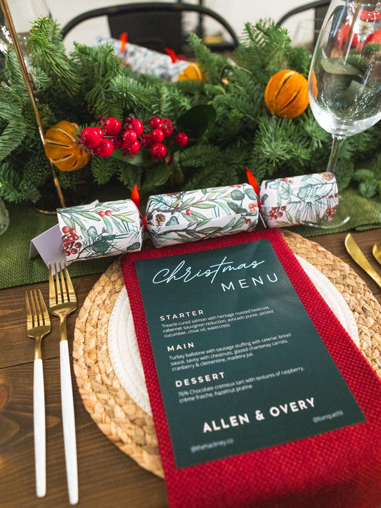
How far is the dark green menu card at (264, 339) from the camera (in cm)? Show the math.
Edges: (230, 245), (273, 446)
True size ≈ 23.0 cm
Size in the image = √((273 − 230)² + (446 − 245)²) = 206 px
Focal length ≈ 370 px
Depth = focal length × true size / size in the image = 370 × 23.0 / 206 = 41.3 cm
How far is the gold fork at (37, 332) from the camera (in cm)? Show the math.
Edges: (38, 290), (38, 496)
True size ≈ 22.8 cm
Size in the image = 496 − 290 = 206 px
Depth = focal length × true size / size in the image = 370 × 22.8 / 206 = 41.0 cm
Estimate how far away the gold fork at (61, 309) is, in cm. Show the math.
Edges: (67, 268), (68, 496)
True size ≈ 25.7 cm
Size in the image = √((68 − 67)² + (496 − 268)²) = 228 px
Depth = focal length × true size / size in the image = 370 × 25.7 / 228 = 41.7 cm
